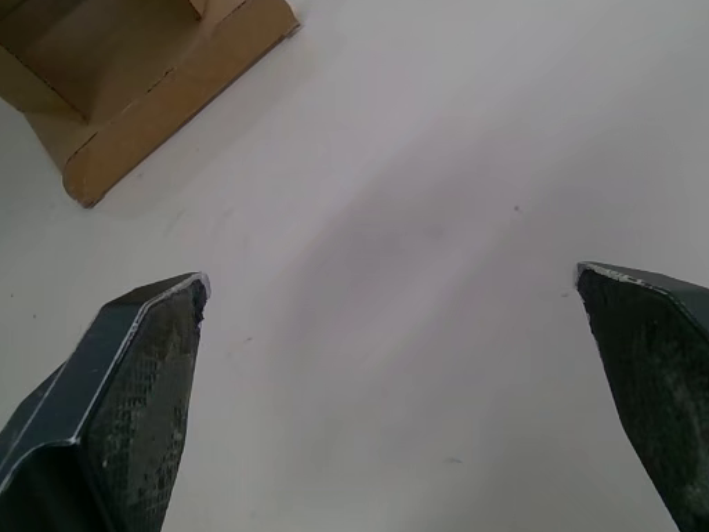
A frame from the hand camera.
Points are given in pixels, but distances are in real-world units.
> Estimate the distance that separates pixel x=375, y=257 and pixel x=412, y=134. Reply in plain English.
Looks like 4.5 cm.
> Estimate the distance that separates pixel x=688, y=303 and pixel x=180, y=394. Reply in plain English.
Looks like 7.6 cm.
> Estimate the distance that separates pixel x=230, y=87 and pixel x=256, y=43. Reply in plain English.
Looks like 1.9 cm.
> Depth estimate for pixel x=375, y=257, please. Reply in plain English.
I'd estimate 15.9 cm.
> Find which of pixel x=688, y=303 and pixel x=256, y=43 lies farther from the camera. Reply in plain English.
Pixel x=256, y=43, it's more distant.
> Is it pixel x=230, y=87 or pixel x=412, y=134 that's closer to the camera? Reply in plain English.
Pixel x=412, y=134, it seems.
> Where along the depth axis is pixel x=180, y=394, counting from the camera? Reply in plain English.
Close to 8.6 cm.
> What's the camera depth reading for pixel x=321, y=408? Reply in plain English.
The depth is 14.3 cm.
